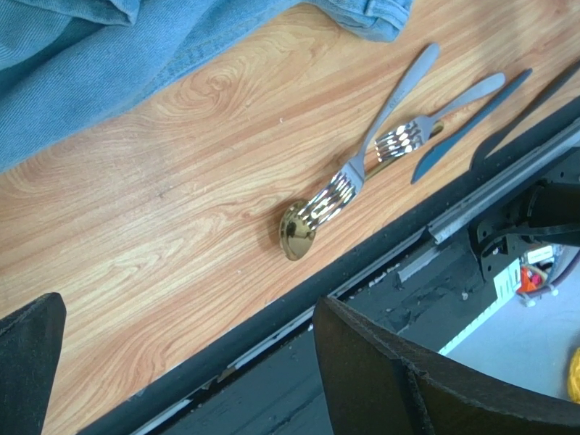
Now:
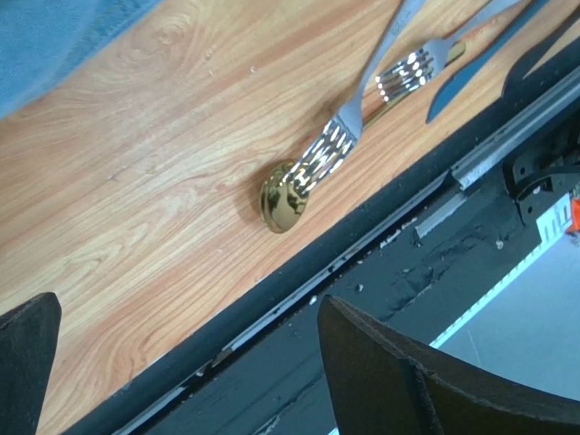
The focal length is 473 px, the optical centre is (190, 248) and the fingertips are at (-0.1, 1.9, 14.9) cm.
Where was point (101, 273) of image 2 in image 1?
[138, 279]
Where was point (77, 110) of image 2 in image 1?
[140, 133]
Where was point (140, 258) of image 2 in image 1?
[173, 269]
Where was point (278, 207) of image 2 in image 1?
[295, 235]
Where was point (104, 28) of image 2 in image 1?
[173, 69]
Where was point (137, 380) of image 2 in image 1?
[151, 387]
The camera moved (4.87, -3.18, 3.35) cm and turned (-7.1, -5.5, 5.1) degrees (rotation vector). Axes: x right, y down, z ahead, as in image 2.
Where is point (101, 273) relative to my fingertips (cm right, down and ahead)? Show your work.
Same point in image 1: (138, 279)
Lens distortion: small
Without the rotation = (138, 279) rotated by (7.1, 5.5, -5.1) degrees = (184, 223)
Parallax in x = 184 - 101 = 83 px
Pixels from centre = 184 - 190 = -6 px
Depth = (focal length * move right - pixels from centre * move ahead) / parallax = (473 * 4.87 - (-6) * 3.35) / 83 = (2303.51 - (-20.1)) / 83 = 2323.61 / 83 = 28.0 cm
Right of the camera = (x - centre x) * depth / focal length = (101 - 190) * 28.0 / 473 = -5.3 cm
Down from the camera = (y - centre y) * depth / focal length = (273 - 248) * 28.0 / 473 = 1.5 cm
Offset = (right, down, depth) - fingertips = (-5.3, 1.5, 28.0) - (-0.1, 1.9, 14.9) = (-5.2, -0.4, 13.1) cm
If I closed now, would that point be between the fingertips? no
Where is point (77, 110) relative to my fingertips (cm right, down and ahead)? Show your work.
Same point in image 1: (140, 133)
Lens distortion: small
Without the rotation = (140, 133) rotated by (7.1, 5.5, -5.1) degrees = (172, 73)
Parallax in x = 172 - 77 = 95 px
Pixels from centre = 172 - 190 = -18 px
Depth = (focal length * move right - pixels from centre * move ahead) / parallax = (473 * 4.87 - (-18) * 3.35) / 95 = (2303.51 - (-60.3)) / 95 = 2363.81 / 95 = 24.9 cm
Right of the camera = (x - centre x) * depth / focal length = (77 - 190) * 24.9 / 473 = -5.9 cm
Down from the camera = (y - centre y) * depth / focal length = (110 - 248) * 24.9 / 473 = -7.3 cm
Offset = (right, down, depth) - fingertips = (-5.9, -7.3, 24.9) - (-0.1, 1.9, 14.9) = (-5.8, -9.2, 10.0) cm
If I closed now, would that point be between the fingertips? no
